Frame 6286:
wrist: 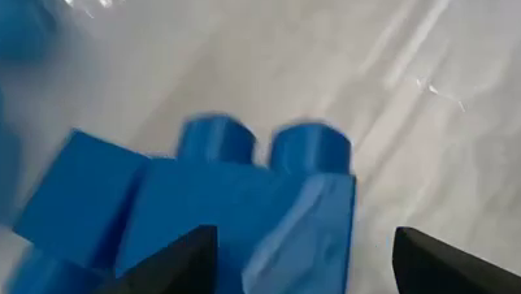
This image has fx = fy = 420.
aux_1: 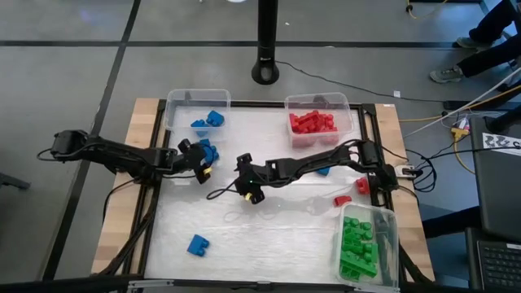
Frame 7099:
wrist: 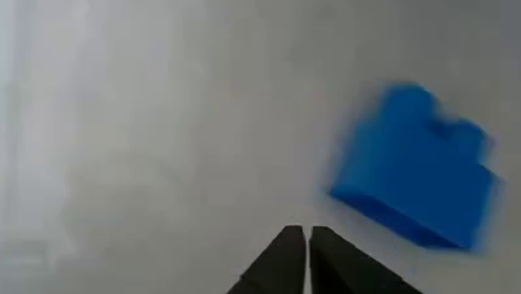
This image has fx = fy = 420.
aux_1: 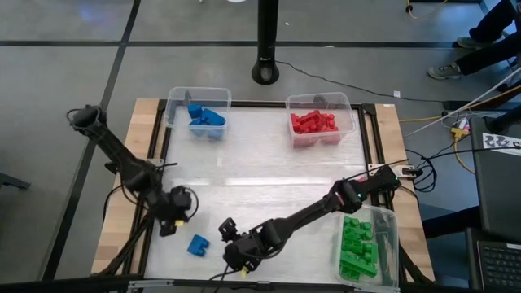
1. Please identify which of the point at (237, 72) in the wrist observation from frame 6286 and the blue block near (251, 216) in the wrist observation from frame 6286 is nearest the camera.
the blue block near (251, 216) in the wrist observation from frame 6286
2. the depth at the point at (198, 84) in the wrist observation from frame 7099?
18.0 cm
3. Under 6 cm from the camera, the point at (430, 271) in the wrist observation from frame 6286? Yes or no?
no
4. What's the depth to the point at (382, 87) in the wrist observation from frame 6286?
16.8 cm
